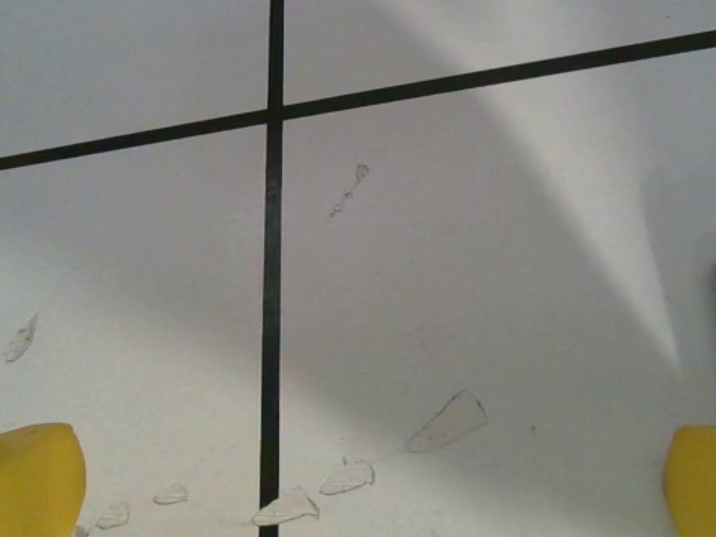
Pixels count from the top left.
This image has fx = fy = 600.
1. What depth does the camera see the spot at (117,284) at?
136 mm
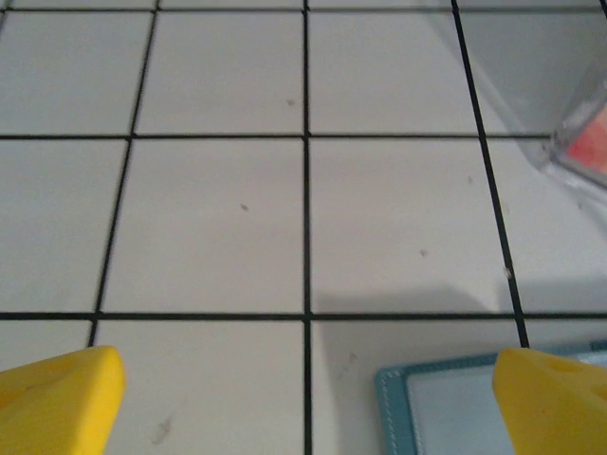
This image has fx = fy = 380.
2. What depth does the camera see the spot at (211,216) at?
194 mm
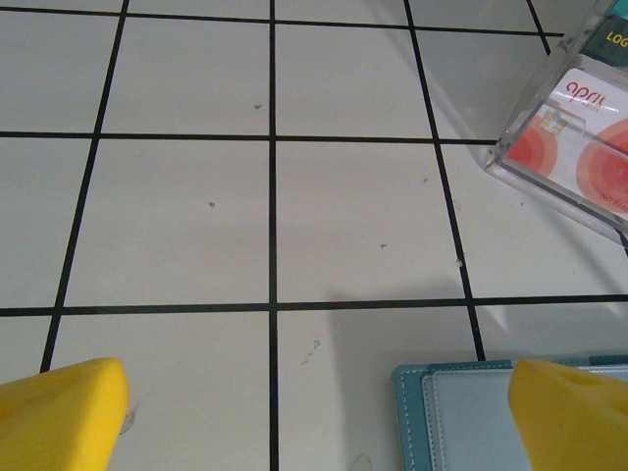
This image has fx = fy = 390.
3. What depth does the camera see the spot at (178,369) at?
173 mm
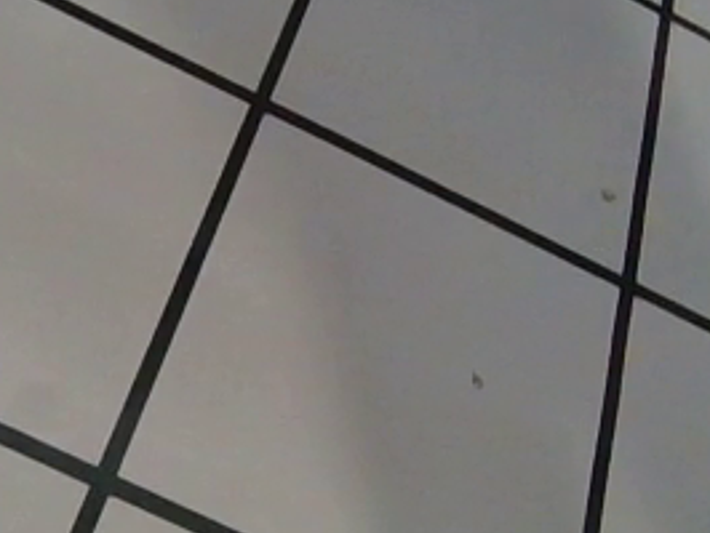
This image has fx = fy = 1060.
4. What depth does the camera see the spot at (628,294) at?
269 mm
